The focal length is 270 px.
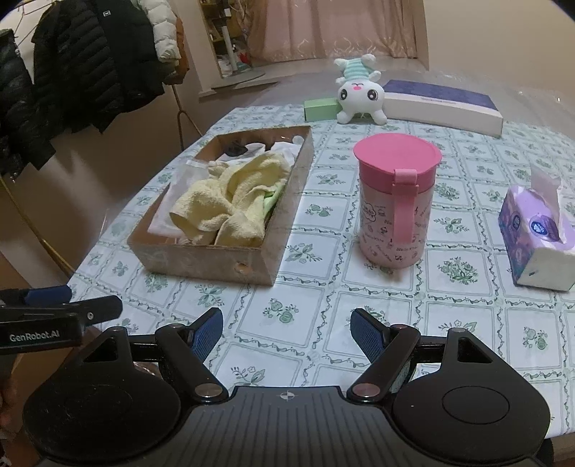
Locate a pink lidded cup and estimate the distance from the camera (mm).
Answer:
(395, 201), 232 mm

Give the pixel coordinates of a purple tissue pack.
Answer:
[536, 237]

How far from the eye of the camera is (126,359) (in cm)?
6.7

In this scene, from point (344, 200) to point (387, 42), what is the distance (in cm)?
199.3

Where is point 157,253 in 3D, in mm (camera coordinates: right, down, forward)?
(-175, 9, 332)

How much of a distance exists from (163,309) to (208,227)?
5.08 inches

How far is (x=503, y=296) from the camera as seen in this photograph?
0.763 ft

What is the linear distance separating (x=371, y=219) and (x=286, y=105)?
27.87 inches

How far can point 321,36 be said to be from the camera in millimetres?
1663

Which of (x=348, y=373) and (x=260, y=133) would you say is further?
(x=260, y=133)

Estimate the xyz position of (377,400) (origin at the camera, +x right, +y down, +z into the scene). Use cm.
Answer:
(2.3, 3.8, 5.6)

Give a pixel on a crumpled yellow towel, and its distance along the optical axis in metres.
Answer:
(223, 201), 0.348 metres

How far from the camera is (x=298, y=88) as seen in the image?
39.21 inches

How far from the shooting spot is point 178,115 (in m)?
1.554

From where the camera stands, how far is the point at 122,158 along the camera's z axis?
1.316m

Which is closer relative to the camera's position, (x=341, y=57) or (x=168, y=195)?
(x=168, y=195)

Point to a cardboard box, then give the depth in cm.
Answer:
(205,259), 31.2 cm

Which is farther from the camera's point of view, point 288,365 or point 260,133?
point 260,133

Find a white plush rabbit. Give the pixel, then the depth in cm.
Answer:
[359,97], 56.7 cm

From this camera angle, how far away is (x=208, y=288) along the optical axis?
34.1cm

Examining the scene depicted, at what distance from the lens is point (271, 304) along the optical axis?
1.002 ft

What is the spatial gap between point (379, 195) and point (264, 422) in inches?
9.44
